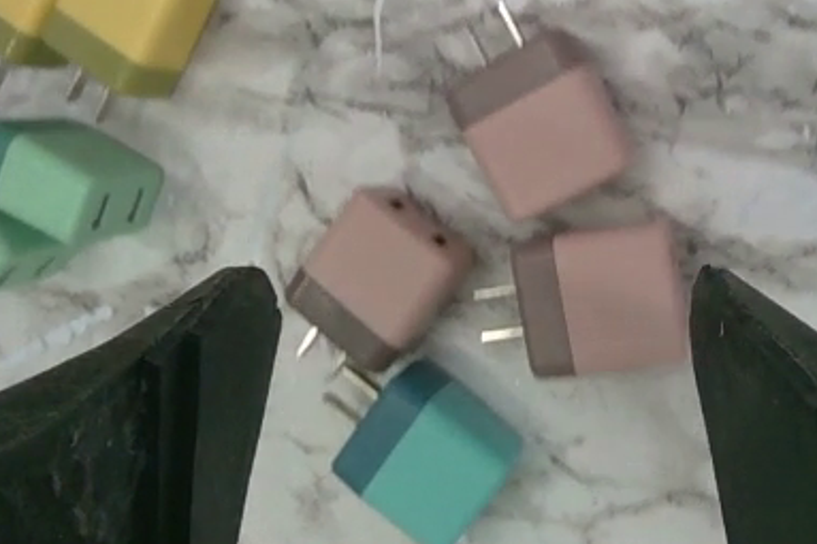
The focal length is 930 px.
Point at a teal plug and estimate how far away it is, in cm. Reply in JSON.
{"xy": [427, 459], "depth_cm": 27.6}
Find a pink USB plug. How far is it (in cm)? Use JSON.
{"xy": [596, 278], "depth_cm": 26.1}
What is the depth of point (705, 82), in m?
0.276
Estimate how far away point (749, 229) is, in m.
0.275
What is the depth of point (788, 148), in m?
0.271
